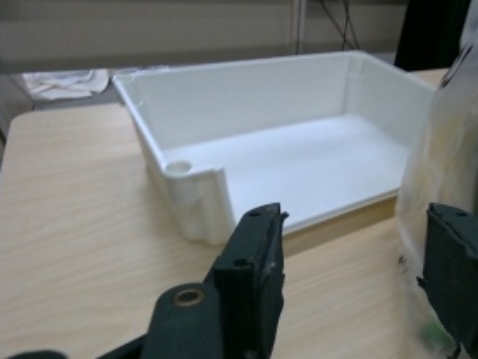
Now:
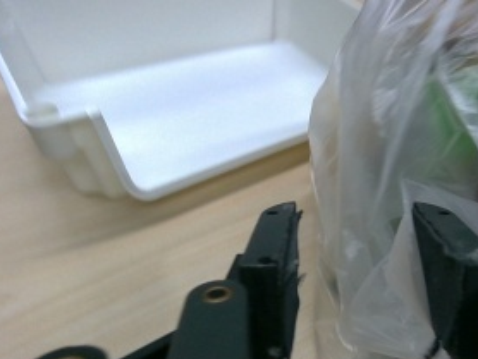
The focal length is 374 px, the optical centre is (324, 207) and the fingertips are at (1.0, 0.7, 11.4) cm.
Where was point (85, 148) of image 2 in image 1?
[203, 198]
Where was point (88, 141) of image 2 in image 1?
[208, 192]
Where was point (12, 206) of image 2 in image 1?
[131, 249]
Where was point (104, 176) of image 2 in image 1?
[211, 224]
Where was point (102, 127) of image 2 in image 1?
[222, 180]
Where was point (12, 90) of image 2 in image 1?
[154, 149]
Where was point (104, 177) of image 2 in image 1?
[210, 225]
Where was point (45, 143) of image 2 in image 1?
[175, 192]
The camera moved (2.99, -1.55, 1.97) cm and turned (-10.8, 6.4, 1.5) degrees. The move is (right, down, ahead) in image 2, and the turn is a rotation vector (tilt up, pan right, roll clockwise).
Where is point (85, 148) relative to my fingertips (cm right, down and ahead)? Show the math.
Same point in image 1: (203, 198)
Lens distortion: small
Corrected for the turn = (203, 198) rotated by (10.8, -6.4, -1.5) degrees = (150, 128)
Shift in x = 150 - 85 = 65 px
Pixels from centre = 150 - 324 = -174 px
Depth = (focal length × move right - pixels from centre × move ahead) / shift = (374 × 2.99 - (-174) × 1.97) / 65 = (1118.26 - (-342.78)) / 65 = 1461.04 / 65 = 22.5 cm
Right of the camera = (x - centre x) × depth / focal length = (85 - 324) × 22.5 / 374 = -14.4 cm
Down from the camera = (y - centre y) × depth / focal length = (148 - 207) × 22.5 / 374 = -3.5 cm
From the fingertips = (right, down, depth) - fingertips = (-14.4, -3.5, 22.5) - (1.0, 0.7, 11.4) = (-15.4, -4.2, 11.1) cm
Between the fingers? no
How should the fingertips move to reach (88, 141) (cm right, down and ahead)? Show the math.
Same point in image 1: (208, 192)
Lens distortion: small
Corrected for the turn = (208, 192) rotated by (10.8, -6.4, -1.5) degrees = (155, 122)
Shift in x = 155 - 88 = 67 px
Pixels from centre = 155 - 324 = -169 px
Depth = (focal length × move right - pixels from centre × move ahead) / shift = (374 × 2.99 - (-169) × 1.97) / 67 = (1118.26 - (-332.93)) / 67 = 1451.19 / 67 = 21.7 cm
Right of the camera ≈ -13.9 cm
Down from the camera ≈ -3.8 cm
From the fingertips = (right, down, depth) - fingertips = (-13.9, -3.8, 21.7) - (1.0, 0.7, 11.4) = (-14.9, -4.5, 10.3) cm
Between the fingers? no
